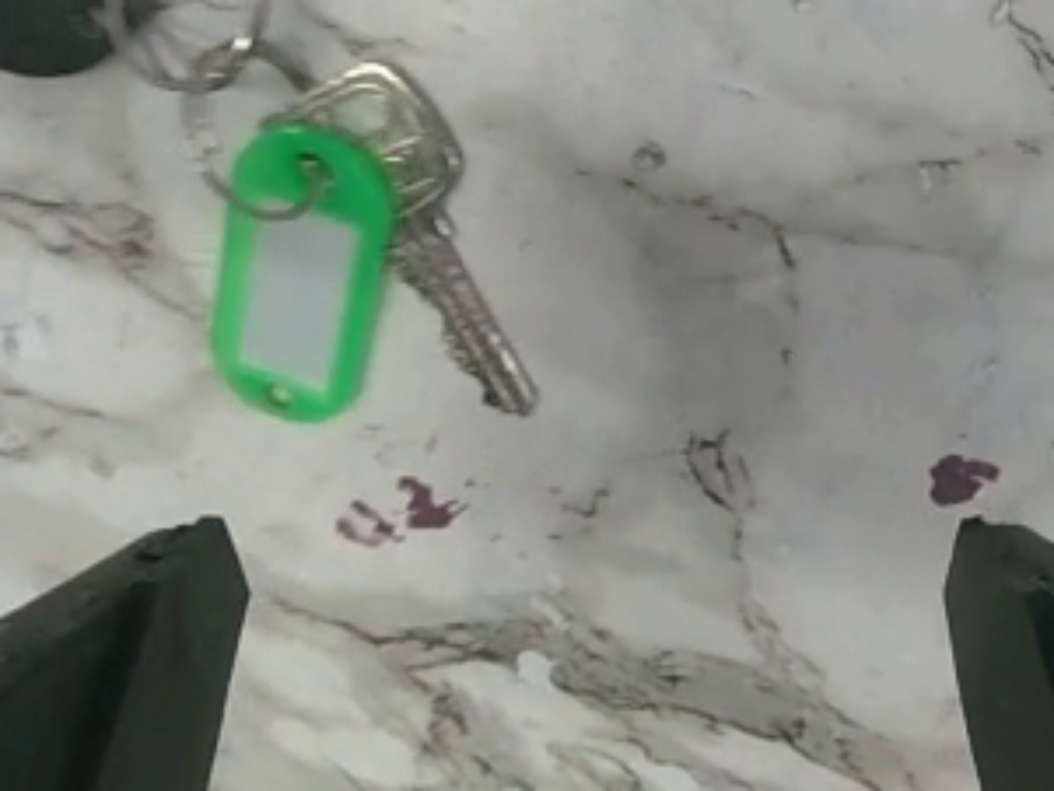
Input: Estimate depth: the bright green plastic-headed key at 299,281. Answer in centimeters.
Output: 19.2 cm
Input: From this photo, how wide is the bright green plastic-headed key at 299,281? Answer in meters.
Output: 0.024 m
